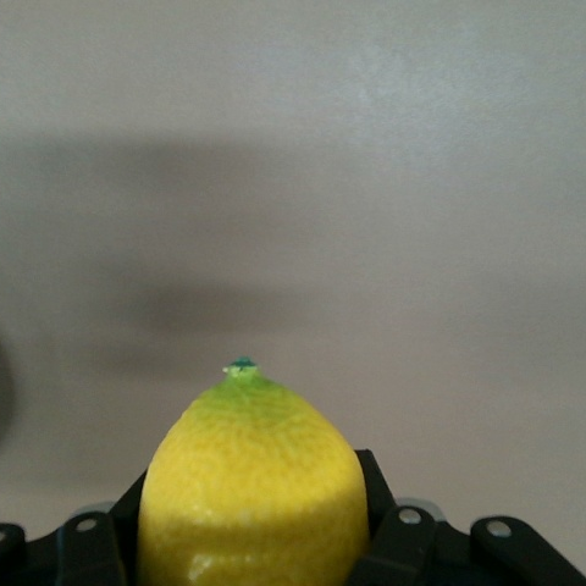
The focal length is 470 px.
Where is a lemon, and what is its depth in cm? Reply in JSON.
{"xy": [254, 499], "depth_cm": 10.1}
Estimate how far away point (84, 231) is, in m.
0.323
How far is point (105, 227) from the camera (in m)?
0.322
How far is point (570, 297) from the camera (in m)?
0.341
